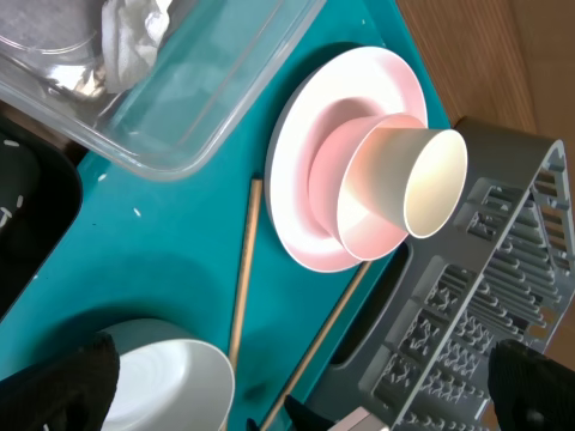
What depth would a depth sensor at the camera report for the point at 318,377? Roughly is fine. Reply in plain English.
Roughly 0.40 meters.
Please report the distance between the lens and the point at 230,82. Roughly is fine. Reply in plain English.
About 0.15 meters.
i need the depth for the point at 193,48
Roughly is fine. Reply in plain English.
It's 0.21 meters away.
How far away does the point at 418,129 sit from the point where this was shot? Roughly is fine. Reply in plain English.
Maybe 0.26 meters.
